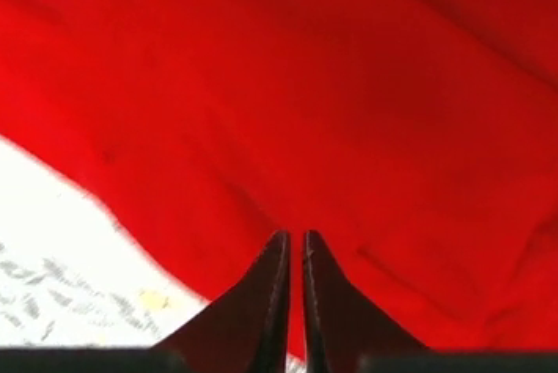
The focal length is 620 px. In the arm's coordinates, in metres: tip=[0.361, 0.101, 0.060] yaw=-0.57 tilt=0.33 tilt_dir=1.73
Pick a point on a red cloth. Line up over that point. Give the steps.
Red cloth: pixel (466, 27)
Spot straight below the gripper: (330, 143)
Error right in the picture ~ 0.033 m
Error up in the picture ~ 0.040 m
Picture right, in the arm's axes = (cos(yaw), sin(yaw)) = (cos(-0.57), sin(-0.57)) = (0.842, -0.540)
Picture up, in the arm's axes = (-sin(yaw), cos(yaw)) = (0.540, 0.842)
Move = error right * picture right + error up * picture up = 0.033 * (0.842, -0.540) + 0.040 * (0.540, 0.842) = (0.049, 0.016) m
Target = tip + move = (0.361, 0.101) + (0.049, 0.016) = (0.410, 0.117) m
Length of the move = sqrt(0.049**2 + 0.016**2) = 0.052 m
Already lined up (within 0.02 m)? 0.052 >= 0.02, so no
